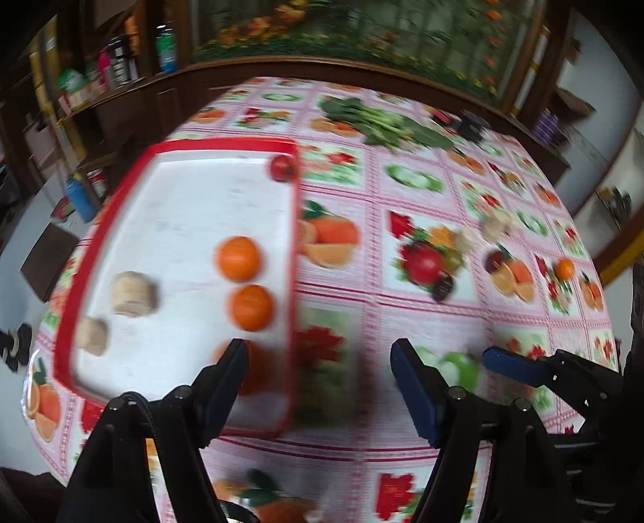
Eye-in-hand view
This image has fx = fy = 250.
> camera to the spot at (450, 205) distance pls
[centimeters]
approximately 27.4 cm
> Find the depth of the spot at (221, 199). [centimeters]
approximately 23.5 cm
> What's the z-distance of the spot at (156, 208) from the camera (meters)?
approximately 0.219 m
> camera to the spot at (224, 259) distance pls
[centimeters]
approximately 16.9 cm
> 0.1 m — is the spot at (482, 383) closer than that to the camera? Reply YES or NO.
NO
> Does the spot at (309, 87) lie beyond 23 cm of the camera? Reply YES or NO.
YES
